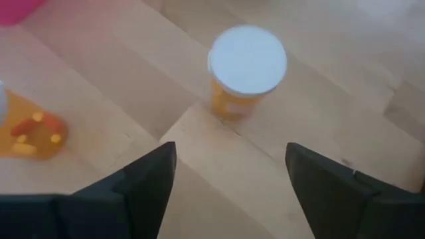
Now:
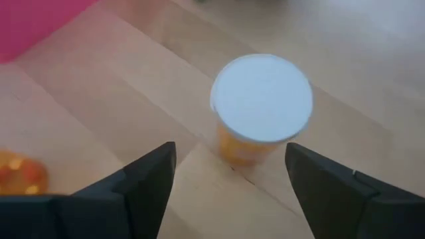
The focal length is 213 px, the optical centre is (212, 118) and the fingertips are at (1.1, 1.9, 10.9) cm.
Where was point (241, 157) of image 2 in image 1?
[231, 111]
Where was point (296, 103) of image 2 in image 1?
[274, 64]
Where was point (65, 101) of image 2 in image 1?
[73, 63]
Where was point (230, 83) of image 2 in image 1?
[225, 50]
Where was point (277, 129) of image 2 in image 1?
[260, 84]
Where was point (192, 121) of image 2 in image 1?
[189, 82]
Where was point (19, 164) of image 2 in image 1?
[41, 117]
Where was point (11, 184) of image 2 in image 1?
[35, 133]
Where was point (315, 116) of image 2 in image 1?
[289, 75]
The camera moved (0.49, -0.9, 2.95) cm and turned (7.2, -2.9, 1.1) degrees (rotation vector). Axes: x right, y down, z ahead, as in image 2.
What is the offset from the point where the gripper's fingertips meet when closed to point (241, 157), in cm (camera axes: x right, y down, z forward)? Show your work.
Match in image 1: (231, 111)
Lens distortion: small
Without the rotation = (231, 111) rotated by (-7.2, 2.9, -1.1) degrees = (242, 137)
Parallax in y = 137 - 157 = -20 px
Pixels from centre = 137 - 118 = 19 px
Depth = (focal length * move down - pixels from centre * move ahead) / parallax = (213 * (-0.9) - 19 * 2.95) / (-20) = (-191.7 - 56.05) / (-20) = -247.75 / (-20) = 12.4 cm
Right of the camera = (x - centre x) * depth / focal length = (241 - 212) * 12.4 / 213 = 1.7 cm
Down from the camera = (y - centre y) * depth / focal length = (157 - 118) * 12.4 / 213 = 2.3 cm
From the fingertips = (right, down, depth) - fingertips = (1.7, 2.3, 12.4) - (1.1, 1.9, 10.9) = (0.6, 0.4, 1.5) cm
Would closing now pinch that exact spot? maybe
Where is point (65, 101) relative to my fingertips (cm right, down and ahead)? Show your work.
Match in image 1: (73, 63)
Lens distortion: small
Without the rotation = (73, 63) rotated by (-7.2, 2.9, -1.1) degrees = (90, 94)
Parallax in x = 90 - 65 = 25 px
Pixels from centre = 90 - 212 = -122 px
Depth = (focal length * move right - pixels from centre * move ahead) / parallax = (213 * 0.49 - (-122) * 2.95) / 25 = (104.37 - (-359.9)) / 25 = 464.27 / 25 = 18.6 cm
Right of the camera ≈ -13.1 cm
Down from the camera ≈ -1.6 cm
From the fingertips = (right, down, depth) - fingertips = (-13.1, -1.6, 18.6) - (1.1, 1.9, 10.9) = (-14.2, -3.5, 7.7) cm
Would closing now pinch that exact spot? no
